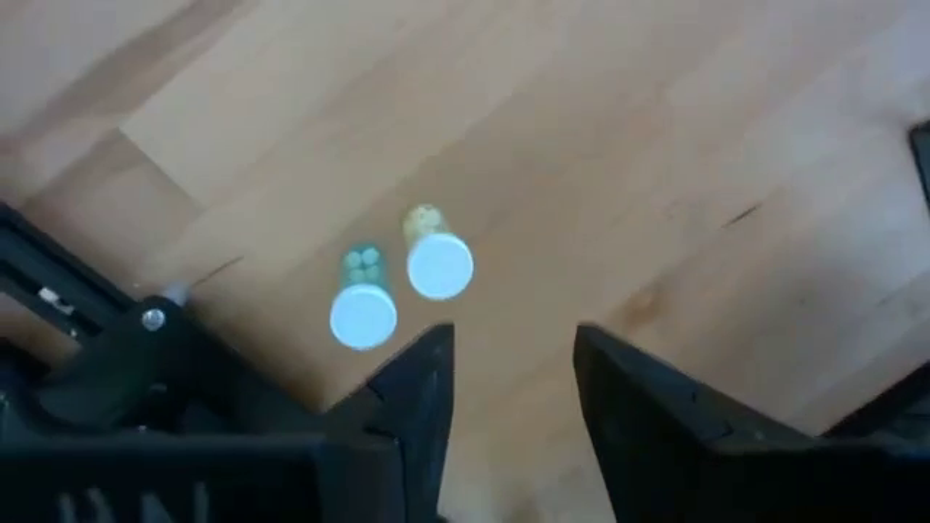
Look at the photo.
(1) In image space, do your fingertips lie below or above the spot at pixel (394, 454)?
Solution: above
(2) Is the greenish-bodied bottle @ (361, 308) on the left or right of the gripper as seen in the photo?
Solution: left
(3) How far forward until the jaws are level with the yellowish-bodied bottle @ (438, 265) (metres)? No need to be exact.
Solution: 0.07
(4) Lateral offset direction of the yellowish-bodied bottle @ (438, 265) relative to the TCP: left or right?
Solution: left
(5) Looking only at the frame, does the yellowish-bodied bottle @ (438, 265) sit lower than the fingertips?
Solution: no
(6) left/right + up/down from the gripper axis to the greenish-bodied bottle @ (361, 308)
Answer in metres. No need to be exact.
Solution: 0.05 left, 0.03 down
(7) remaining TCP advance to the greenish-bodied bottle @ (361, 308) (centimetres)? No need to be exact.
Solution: 8
